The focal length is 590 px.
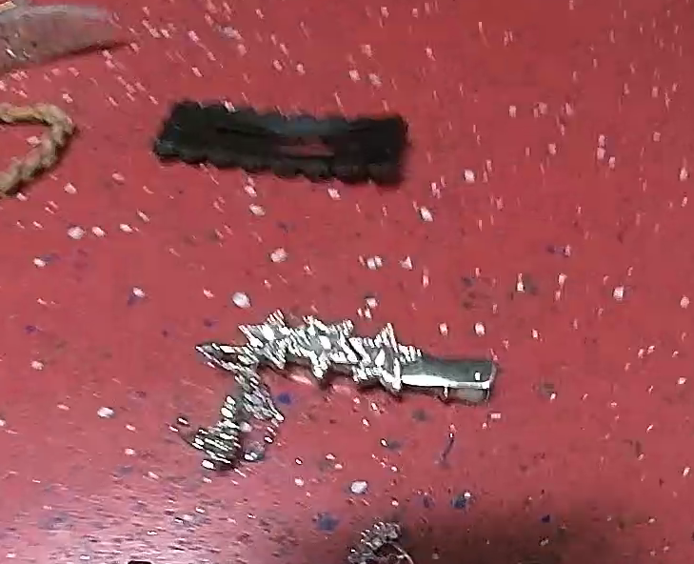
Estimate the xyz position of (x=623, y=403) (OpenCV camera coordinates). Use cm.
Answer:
(7.5, 3.0, 14.5)

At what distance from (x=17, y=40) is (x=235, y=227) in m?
0.15

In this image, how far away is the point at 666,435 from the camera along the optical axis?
0.14 m

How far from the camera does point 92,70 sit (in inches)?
8.73

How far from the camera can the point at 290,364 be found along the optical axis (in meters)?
0.14

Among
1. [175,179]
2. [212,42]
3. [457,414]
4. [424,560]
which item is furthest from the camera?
[212,42]

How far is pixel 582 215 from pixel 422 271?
6.3 centimetres

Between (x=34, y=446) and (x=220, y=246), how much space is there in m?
0.07

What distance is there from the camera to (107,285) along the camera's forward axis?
0.518 feet

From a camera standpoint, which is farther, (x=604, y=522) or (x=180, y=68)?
(x=180, y=68)

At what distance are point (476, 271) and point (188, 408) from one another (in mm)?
88

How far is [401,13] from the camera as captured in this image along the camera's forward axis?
0.25 m

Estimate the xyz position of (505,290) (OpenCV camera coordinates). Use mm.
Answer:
(45, 1, 163)

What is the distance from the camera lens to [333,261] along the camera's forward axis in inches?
6.50

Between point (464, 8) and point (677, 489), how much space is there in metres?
0.23

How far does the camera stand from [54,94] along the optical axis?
0.21 metres

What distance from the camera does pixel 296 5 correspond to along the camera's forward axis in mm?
252

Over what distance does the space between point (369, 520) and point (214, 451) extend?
0.129ft

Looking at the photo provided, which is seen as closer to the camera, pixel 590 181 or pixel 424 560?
pixel 424 560

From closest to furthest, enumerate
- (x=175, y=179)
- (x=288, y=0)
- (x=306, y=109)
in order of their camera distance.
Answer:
1. (x=175, y=179)
2. (x=306, y=109)
3. (x=288, y=0)

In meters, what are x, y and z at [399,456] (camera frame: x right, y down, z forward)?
(0.013, 0.041, 0.133)

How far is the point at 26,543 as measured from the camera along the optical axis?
115 millimetres
